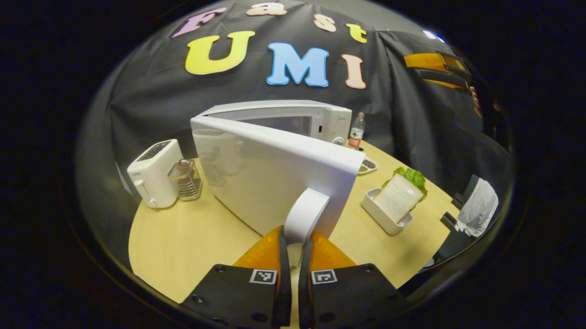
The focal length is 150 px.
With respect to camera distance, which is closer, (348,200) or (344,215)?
(344,215)

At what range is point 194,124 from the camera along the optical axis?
24.4 cm

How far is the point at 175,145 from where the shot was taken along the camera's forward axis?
393 mm

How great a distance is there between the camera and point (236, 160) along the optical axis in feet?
0.614

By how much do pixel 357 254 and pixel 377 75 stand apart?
48.05 inches

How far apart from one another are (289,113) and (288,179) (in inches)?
11.06

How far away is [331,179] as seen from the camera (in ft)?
0.364

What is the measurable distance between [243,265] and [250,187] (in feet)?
0.437

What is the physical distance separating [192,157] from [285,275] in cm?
72.4

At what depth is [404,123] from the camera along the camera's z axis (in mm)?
793

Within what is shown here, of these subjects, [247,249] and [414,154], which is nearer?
[247,249]

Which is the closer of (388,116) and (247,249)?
(247,249)

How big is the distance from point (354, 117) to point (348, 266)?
998mm

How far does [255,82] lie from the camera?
0.581 metres

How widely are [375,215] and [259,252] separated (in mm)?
360

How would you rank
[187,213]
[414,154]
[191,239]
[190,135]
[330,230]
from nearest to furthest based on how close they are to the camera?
1. [330,230]
2. [191,239]
3. [187,213]
4. [190,135]
5. [414,154]

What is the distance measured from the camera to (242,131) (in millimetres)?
156

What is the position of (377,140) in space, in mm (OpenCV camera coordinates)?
(656, -241, 980)

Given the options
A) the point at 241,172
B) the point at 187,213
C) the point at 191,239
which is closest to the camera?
the point at 241,172

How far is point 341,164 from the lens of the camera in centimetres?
10.2

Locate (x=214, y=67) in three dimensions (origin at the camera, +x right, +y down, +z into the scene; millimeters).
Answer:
(-357, -515, 440)

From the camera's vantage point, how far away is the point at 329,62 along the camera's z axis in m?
0.641

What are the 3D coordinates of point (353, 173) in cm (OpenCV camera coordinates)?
(4.3, 0.5, 9.9)
